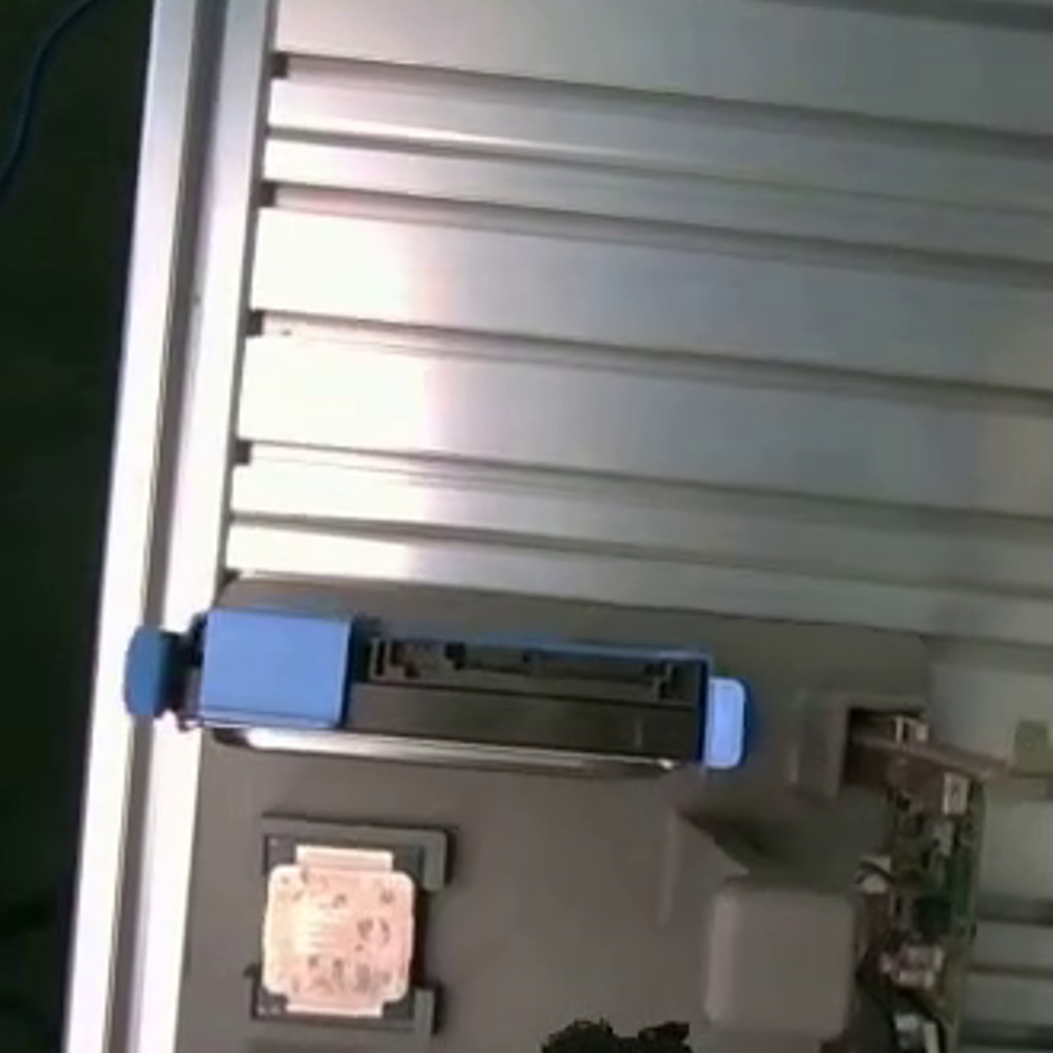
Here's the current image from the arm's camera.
1. What's the minimum gripper opening that fits around the processor chip?
It's about 1.7 inches across.
